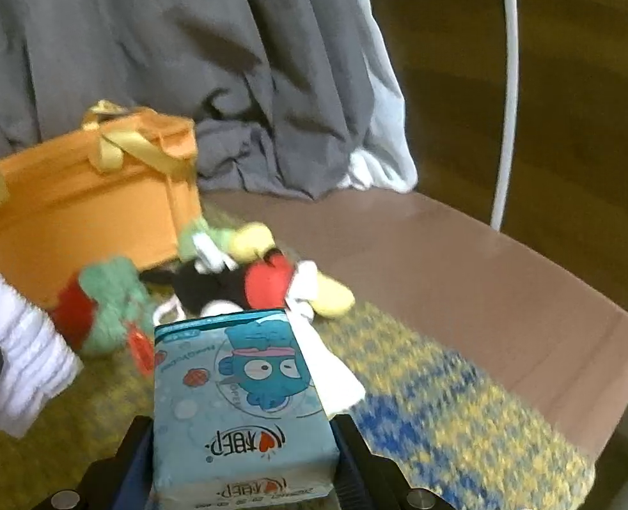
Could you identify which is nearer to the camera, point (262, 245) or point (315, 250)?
point (262, 245)

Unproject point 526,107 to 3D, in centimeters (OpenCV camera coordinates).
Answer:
(24.7, -17.5, 38.3)

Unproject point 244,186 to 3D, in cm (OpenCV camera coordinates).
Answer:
(-10.2, -10.5, 58.6)

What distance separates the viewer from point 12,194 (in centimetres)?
26.1

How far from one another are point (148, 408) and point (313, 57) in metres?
0.425

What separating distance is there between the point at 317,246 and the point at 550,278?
26.8 centimetres

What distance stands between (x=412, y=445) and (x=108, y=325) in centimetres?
22.9

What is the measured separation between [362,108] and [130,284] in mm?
394

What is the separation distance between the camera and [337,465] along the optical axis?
93 mm

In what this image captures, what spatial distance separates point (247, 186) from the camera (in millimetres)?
578

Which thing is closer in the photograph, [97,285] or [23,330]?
[23,330]

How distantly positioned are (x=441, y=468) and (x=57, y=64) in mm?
573

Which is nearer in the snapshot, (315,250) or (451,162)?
(315,250)

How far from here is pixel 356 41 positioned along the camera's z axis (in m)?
0.470

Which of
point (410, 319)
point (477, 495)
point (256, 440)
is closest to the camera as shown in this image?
point (256, 440)

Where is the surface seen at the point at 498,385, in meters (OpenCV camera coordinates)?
(0.135, 0.085, 0.248)

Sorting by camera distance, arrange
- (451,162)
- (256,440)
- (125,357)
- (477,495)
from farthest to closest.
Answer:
(451,162) > (125,357) > (477,495) > (256,440)

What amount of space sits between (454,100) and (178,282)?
0.403m

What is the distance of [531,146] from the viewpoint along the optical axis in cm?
39.6

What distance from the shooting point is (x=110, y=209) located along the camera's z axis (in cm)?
33.8

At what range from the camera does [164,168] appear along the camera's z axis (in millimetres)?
339

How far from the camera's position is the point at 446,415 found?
0.758 ft

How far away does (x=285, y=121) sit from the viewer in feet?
1.772
